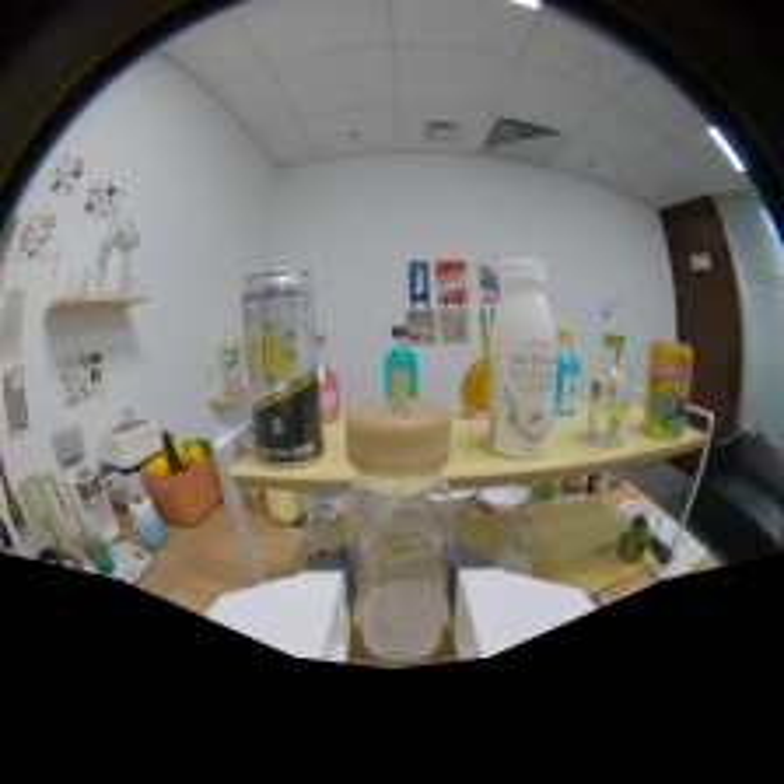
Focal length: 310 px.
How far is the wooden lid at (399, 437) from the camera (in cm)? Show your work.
Actual size ≈ 3.0 cm
Edge pixels: (348, 437), (449, 437)
Apparent size = 449 - 348 = 101 px
Depth = focal length × actual size / apparent size = 310 × 3.0 / 101 = 9.2 cm
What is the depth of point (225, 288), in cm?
137.8
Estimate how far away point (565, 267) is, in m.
1.865
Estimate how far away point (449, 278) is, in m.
1.928
